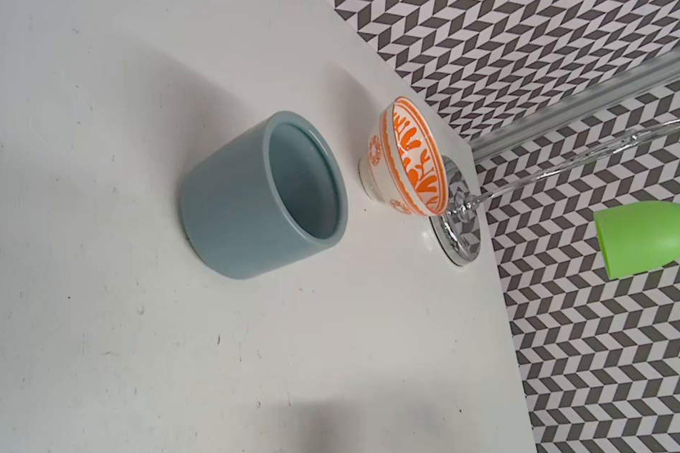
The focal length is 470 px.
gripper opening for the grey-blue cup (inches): 4.0
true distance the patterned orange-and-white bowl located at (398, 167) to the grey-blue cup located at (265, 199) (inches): 8.9
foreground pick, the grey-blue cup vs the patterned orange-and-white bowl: grey-blue cup
